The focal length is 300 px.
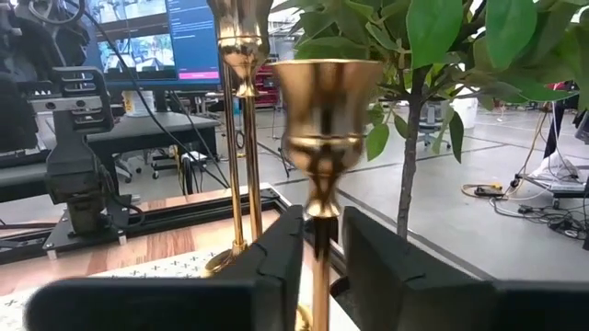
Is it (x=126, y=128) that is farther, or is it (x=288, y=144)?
(x=126, y=128)

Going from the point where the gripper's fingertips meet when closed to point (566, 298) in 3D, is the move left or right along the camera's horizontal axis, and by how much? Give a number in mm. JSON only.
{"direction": "right", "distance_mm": 21}

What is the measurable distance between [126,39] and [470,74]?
3.508 feet

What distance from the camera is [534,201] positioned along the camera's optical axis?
2713 mm

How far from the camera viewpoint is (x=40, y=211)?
0.67m

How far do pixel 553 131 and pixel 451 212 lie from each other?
4.437 ft

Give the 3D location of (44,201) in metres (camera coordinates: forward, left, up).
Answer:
(0.728, 0.616, -0.088)

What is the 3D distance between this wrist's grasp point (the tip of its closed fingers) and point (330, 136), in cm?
3.4

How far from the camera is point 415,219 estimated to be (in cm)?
245.5

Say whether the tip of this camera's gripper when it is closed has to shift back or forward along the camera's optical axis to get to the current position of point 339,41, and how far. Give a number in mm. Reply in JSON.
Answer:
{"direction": "forward", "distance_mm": 83}

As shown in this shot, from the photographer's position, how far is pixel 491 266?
73.25 inches

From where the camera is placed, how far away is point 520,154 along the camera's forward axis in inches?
160.59

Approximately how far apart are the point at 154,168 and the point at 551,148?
4234mm

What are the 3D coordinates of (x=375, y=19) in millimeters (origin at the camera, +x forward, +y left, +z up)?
(173, -47, 86)

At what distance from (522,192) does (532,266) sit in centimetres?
131.7

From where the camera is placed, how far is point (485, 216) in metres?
2.49

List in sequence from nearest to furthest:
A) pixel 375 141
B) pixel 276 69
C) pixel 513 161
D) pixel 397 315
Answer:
pixel 397 315
pixel 276 69
pixel 375 141
pixel 513 161

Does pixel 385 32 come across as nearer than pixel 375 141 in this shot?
Yes

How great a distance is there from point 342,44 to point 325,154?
12.8 centimetres

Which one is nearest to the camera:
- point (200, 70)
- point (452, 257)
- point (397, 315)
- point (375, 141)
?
point (397, 315)

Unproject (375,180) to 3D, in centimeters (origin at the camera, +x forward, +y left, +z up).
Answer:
(332.2, -90.4, -16.2)

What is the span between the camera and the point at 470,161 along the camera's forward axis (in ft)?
12.84

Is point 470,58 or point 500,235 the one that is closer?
point 470,58

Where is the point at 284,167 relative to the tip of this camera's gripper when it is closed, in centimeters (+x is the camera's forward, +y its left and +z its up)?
(360.3, 13.2, -0.2)

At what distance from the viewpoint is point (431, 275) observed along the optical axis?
0.191 feet

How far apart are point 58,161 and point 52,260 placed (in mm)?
170

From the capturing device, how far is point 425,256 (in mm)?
66
